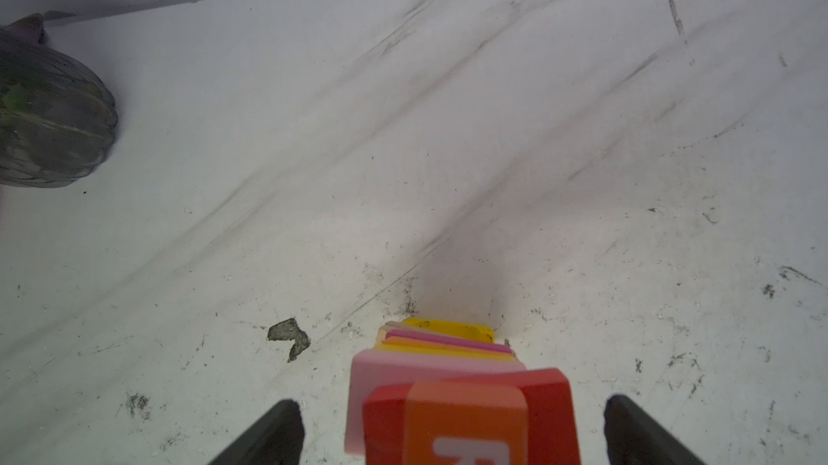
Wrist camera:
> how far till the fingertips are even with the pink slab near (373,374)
approximately 16 millimeters
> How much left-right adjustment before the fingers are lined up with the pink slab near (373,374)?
24 millimeters left
